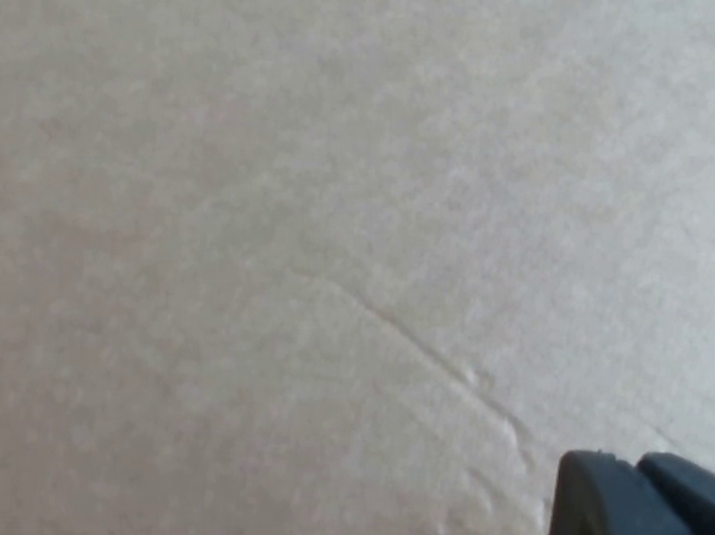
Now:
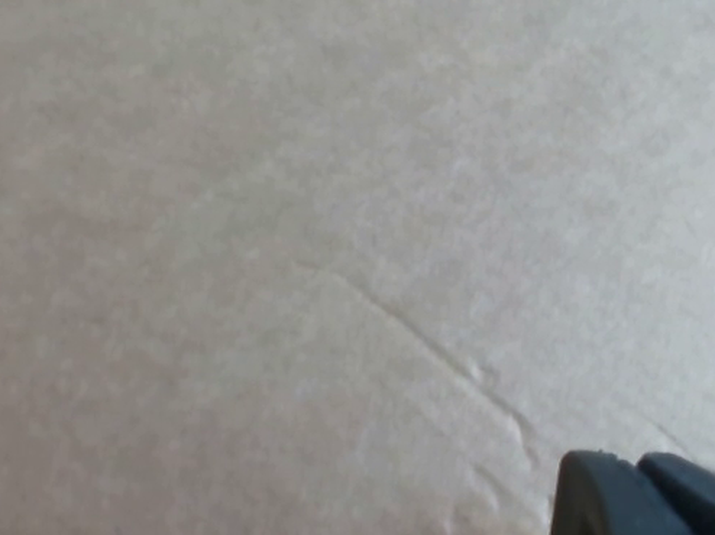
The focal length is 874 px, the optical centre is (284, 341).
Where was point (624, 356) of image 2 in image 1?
[621, 360]
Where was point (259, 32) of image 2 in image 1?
[257, 47]
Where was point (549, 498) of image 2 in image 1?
[545, 500]
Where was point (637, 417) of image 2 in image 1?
[634, 420]
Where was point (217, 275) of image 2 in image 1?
[214, 283]
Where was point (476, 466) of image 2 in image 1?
[471, 469]
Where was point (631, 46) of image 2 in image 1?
[629, 56]
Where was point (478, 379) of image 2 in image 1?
[473, 383]
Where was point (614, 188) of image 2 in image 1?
[611, 195]
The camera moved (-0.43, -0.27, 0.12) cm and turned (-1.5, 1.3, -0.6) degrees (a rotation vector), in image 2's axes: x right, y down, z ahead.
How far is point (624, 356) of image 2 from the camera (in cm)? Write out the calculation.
In image 1: (621, 360)
Lens distortion: small
Without the rotation = (621, 360) rotated by (1.5, -1.3, 0.6) degrees = (598, 340)
Parallax in x = 598 - 624 = -26 px
Pixels from centre = 598 - 284 = 314 px
Depth = (focal length · move right - pixels from centre · move ahead) / parallax = (874 · (-0.43) - 314 · 0.12) / (-26) = (-375.82 - 37.68) / (-26) = -413.5 / (-26) = 15.9 cm
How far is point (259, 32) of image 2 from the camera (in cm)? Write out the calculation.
In image 1: (257, 47)
Lens distortion: small
Without the rotation = (257, 47) rotated by (1.5, -1.3, 0.6) degrees = (240, 21)
Parallax in x = 240 - 259 = -19 px
Pixels from centre = 240 - 284 = -44 px
Depth = (focal length · move right - pixels from centre · move ahead) / parallax = (874 · (-0.43) - (-44) · 0.12) / (-19) = (-375.82 - (-5.28)) / (-19) = -370.54 / (-19) = 19.5 cm
